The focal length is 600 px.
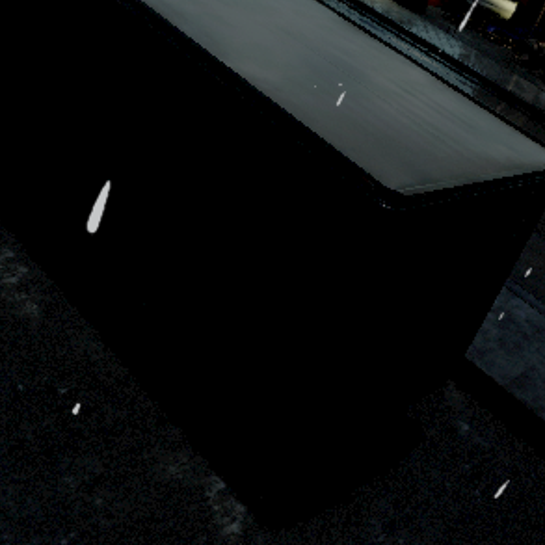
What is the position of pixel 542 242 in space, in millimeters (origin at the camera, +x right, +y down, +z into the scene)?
(6247, -709, 13293)

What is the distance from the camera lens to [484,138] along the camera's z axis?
550cm

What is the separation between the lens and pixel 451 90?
253 inches

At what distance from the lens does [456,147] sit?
5.11m

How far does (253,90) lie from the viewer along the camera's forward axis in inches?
192

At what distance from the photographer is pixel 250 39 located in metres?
5.89

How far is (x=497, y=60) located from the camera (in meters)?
26.1

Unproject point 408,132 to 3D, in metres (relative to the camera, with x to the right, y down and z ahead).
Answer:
(1.15, -1.11, 5.09)

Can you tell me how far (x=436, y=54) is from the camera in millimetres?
24011

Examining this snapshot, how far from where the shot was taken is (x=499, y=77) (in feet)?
76.5

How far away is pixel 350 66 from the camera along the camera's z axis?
20.1 ft
